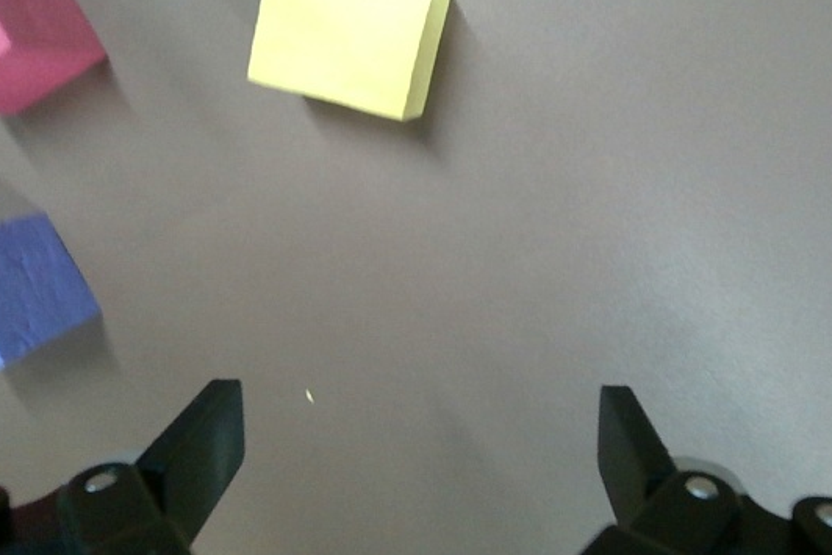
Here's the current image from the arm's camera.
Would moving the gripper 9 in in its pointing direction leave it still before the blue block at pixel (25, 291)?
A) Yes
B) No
B) No
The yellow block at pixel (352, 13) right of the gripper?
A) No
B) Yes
A) No
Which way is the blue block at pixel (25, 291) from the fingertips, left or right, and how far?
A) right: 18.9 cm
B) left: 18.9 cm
B) left: 18.9 cm
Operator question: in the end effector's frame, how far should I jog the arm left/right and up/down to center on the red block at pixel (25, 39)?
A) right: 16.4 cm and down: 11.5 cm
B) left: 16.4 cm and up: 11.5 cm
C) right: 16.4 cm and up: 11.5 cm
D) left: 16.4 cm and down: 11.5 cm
B) left: 16.4 cm and up: 11.5 cm
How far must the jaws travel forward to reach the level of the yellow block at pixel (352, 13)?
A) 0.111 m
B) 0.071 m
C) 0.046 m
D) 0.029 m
B) 0.071 m
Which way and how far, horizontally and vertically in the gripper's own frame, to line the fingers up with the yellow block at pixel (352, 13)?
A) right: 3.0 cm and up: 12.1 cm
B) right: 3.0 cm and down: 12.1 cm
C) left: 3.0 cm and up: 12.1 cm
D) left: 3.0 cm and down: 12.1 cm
C) left: 3.0 cm and up: 12.1 cm
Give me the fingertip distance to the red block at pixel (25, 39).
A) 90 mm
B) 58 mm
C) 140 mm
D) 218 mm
D) 218 mm
